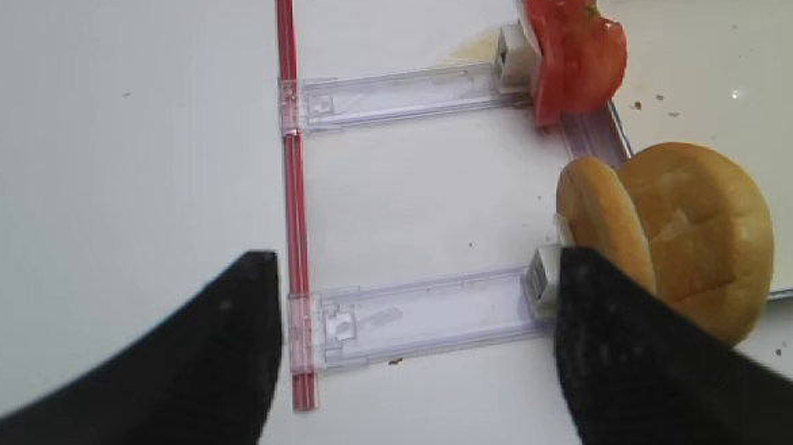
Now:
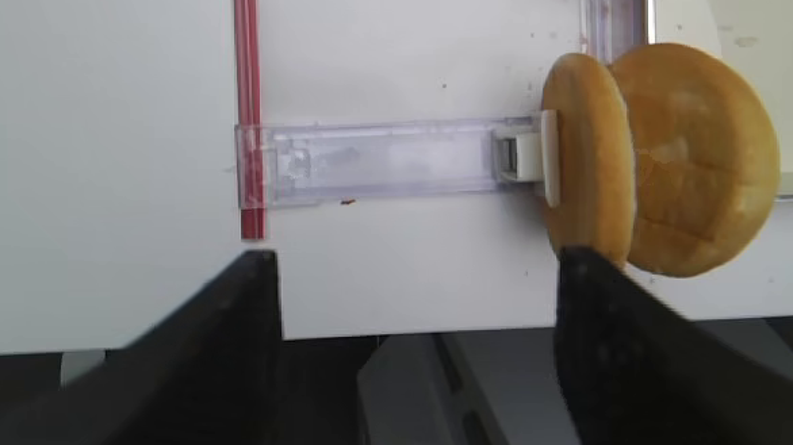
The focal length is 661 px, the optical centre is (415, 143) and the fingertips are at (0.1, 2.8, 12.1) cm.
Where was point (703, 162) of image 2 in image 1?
[701, 218]
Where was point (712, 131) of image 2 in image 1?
[697, 186]
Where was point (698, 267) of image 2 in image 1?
[736, 319]
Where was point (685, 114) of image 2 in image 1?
[673, 189]
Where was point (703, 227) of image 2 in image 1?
[722, 272]
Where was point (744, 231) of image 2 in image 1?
[759, 260]
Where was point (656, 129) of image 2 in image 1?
[657, 214]
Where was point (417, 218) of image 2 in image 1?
[464, 370]
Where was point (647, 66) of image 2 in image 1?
[634, 172]
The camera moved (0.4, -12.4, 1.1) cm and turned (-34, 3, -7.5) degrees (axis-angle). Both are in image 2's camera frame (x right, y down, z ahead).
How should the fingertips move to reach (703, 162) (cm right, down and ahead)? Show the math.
Match in image 1: (701, 218)
Lens distortion: small
Corrected for the turn = (701, 218) rotated by (34, -3, 7.5) degrees = (701, -157)
Shift in y = -157 - 162 = -319 px
Pixels from centre = -157 - 143 = -300 px
Depth = (focal length * move down - pixels from centre * move ahead) / shift = (661 * (-12.4) - (-300) * 1.1) / (-319) = (-8196.4 - (-330)) / (-319) = -7866.4 / (-319) = 24.7 cm
Right of the camera ≈ 10.6 cm
Down from the camera ≈ 0.7 cm
From the fingertips = (right, down, depth) - fingertips = (10.6, 0.7, 24.7) - (0.1, 2.8, 12.1) = (10.5, -2.1, 12.6) cm
Between the fingers? no
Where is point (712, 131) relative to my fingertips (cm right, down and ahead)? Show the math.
Match in image 1: (697, 186)
Lens distortion: small
Corrected for the turn = (697, 186) rotated by (34, -3, 7.5) degrees = (710, -195)
Shift in y = -195 - 131 = -326 px
Pixels from centre = -195 - 143 = -338 px
Depth = (focal length * move down - pixels from centre * move ahead) / shift = (661 * (-12.4) - (-338) * 1.1) / (-326) = (-8196.4 - (-371.8)) / (-326) = -7824.6 / (-326) = 24.0 cm
Right of the camera = (x - centre x) * depth / focal length = (712 - 415) * 24.0 / 661 = 10.8 cm
Down from the camera = (y - centre y) * depth / focal length = (131 - 143) * 24.0 / 661 = -0.4 cm
From the fingertips = (right, down, depth) - fingertips = (10.8, -0.4, 24.0) - (0.1, 2.8, 12.1) = (10.7, -3.2, 11.9) cm
Between the fingers? no
